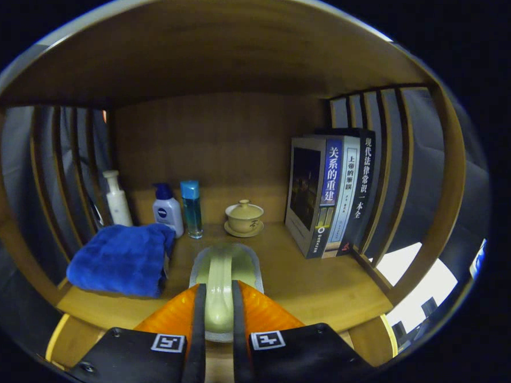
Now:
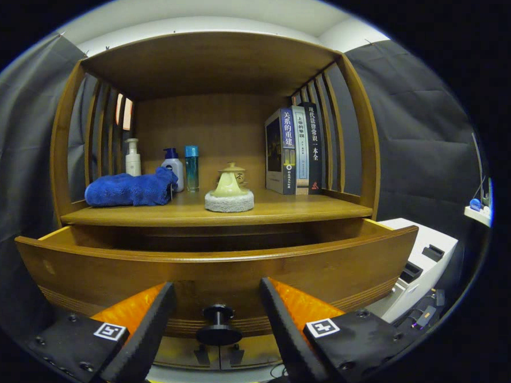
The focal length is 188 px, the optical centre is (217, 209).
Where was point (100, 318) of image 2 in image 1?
on the gripper
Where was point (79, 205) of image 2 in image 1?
[66, 288]
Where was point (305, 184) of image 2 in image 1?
[335, 247]
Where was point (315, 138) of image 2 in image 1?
[364, 189]
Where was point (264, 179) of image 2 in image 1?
[283, 215]
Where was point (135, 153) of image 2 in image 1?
[117, 190]
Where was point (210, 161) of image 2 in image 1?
[216, 193]
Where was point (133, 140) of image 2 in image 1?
[112, 175]
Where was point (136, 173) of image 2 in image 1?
[124, 218]
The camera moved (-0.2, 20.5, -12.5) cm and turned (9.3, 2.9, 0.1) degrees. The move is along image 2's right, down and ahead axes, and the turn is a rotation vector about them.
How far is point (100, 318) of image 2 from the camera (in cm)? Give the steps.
Same point in image 1: it moves with the camera, so can't triangulate
Estimated depth: about 7.6 cm
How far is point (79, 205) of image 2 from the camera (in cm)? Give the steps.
Same point in image 1: (66, 288)
Lens distortion: too large to triangulate
Estimated depth: about 30.2 cm
